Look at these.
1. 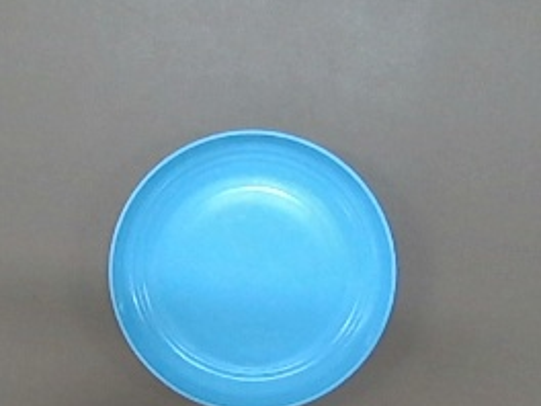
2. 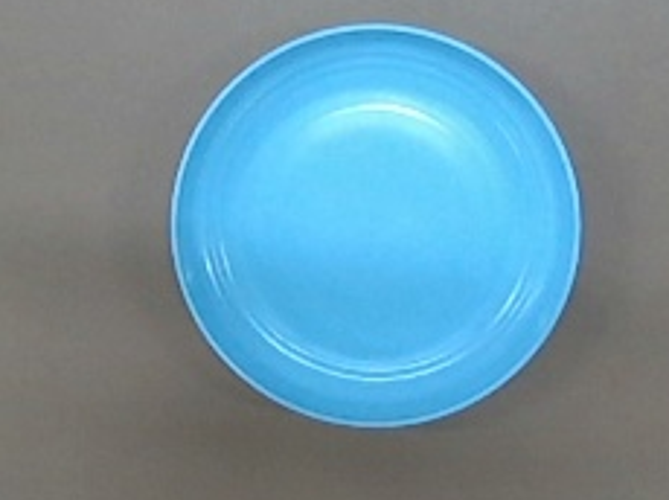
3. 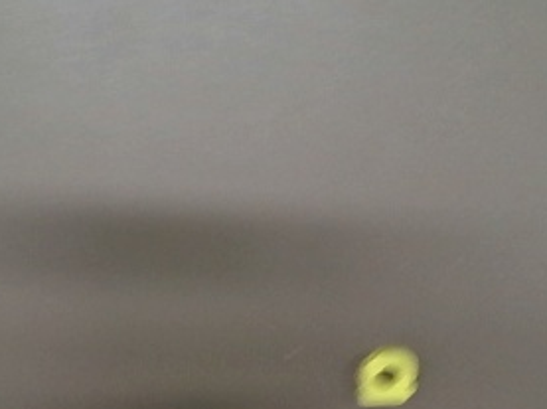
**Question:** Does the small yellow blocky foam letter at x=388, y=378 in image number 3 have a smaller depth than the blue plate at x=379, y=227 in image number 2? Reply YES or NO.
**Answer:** YES.

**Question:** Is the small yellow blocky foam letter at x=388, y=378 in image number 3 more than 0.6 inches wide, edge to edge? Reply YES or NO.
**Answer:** YES.

